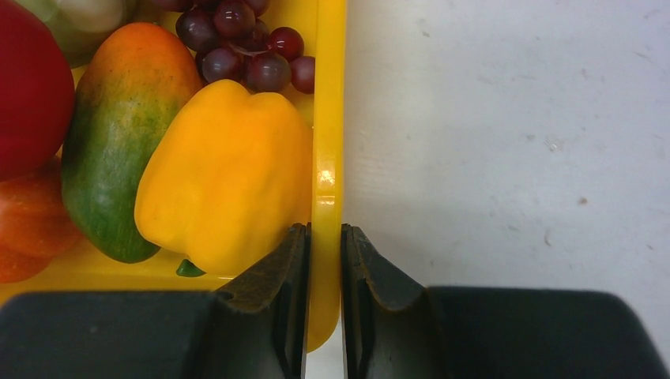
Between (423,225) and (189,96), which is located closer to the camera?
(189,96)

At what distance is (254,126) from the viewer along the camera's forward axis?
5.65 inches

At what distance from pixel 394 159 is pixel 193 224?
11.7cm

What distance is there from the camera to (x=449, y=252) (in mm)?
197

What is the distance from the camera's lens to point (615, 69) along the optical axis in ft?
0.636

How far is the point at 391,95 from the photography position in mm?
204

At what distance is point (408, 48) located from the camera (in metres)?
0.204

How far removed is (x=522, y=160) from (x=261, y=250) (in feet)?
0.506

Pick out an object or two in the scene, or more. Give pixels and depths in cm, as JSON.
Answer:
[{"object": "yellow pepper", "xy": [226, 174], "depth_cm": 13.9}]

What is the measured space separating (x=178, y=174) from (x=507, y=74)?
186 mm

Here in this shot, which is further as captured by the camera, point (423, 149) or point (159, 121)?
point (423, 149)

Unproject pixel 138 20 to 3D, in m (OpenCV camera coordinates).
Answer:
(-0.107, -0.093, 0.187)

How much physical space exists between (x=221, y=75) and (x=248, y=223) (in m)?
0.082

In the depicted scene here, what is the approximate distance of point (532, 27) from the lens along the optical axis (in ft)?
0.652

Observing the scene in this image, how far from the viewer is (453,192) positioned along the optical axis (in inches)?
7.81

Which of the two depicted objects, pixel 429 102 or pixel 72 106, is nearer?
pixel 72 106

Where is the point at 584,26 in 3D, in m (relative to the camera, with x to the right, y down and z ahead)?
(0.146, -0.094, 0.196)

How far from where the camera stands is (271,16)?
7.86 inches
